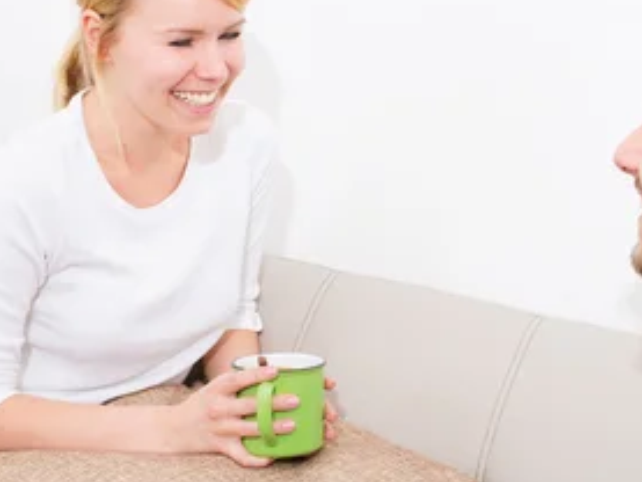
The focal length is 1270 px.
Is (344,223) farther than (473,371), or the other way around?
(344,223)

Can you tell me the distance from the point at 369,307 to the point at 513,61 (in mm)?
400

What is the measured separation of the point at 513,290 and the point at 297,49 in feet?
1.71

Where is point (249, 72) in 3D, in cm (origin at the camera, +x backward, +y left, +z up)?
(-205, 11, 27)

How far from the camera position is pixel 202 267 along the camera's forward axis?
173cm

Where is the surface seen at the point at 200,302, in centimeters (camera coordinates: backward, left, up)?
(-173, 16, -8)

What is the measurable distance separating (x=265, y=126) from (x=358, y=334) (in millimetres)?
340

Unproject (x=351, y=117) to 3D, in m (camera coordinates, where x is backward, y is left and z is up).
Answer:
(-1.95, -0.05, 0.19)

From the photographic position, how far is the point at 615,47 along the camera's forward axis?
1.66 meters

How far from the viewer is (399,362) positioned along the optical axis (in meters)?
1.69

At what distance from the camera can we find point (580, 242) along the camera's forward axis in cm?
173

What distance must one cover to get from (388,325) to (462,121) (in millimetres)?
325

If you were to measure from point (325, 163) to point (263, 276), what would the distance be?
0.21 metres

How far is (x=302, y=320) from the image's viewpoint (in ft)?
6.00

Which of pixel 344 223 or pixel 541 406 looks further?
pixel 344 223

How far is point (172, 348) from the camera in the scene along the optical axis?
174cm

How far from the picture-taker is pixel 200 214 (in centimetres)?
174

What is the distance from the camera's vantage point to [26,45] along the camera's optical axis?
237 centimetres

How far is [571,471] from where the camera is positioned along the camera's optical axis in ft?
4.97

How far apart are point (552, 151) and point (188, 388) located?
0.59 m

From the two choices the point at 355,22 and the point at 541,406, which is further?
the point at 355,22
